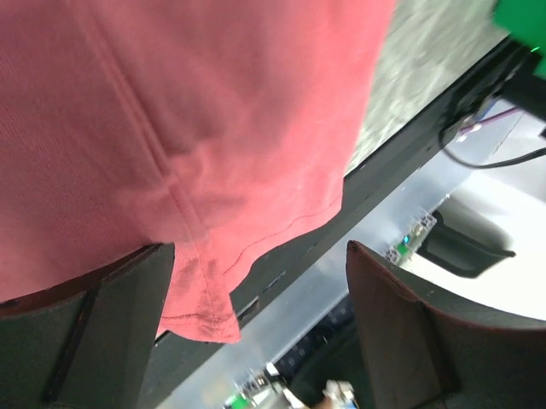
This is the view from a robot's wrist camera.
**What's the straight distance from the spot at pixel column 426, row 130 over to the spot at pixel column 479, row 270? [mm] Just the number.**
1070

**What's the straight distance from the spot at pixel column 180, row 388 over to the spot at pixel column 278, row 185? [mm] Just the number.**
290

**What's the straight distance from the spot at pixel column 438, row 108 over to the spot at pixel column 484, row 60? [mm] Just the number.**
61

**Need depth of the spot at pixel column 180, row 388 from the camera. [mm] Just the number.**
357

